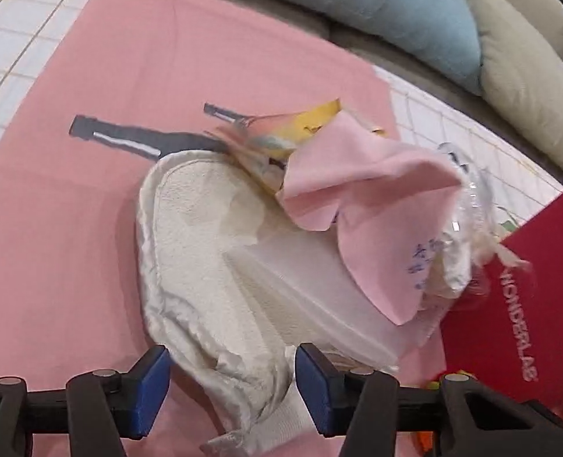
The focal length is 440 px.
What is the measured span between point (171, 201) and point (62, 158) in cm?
6.6

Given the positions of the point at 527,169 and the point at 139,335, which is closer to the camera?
the point at 139,335

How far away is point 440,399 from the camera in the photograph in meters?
0.089

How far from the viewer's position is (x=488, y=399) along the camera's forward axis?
84 mm

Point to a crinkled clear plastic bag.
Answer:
[462,234]

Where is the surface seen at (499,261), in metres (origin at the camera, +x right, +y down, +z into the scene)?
(0.132, 0.018, 0.236)

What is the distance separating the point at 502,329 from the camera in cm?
22.1

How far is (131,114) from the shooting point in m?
0.246

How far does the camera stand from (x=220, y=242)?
8.18 inches

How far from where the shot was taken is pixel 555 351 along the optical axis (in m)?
0.183

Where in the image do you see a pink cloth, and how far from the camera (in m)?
(372, 194), 0.218 m

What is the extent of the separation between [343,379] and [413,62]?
1.753ft

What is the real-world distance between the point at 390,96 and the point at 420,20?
6.07 inches

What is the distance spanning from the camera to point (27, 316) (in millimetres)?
154

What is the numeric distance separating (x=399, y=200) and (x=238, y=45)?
0.213m

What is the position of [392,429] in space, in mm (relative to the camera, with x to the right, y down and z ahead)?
(22, 38, 75)

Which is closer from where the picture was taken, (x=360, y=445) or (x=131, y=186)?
(x=360, y=445)

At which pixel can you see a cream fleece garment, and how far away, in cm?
[200,269], 18.7 cm

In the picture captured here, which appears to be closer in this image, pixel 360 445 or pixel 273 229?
pixel 360 445

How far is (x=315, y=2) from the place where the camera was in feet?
1.515
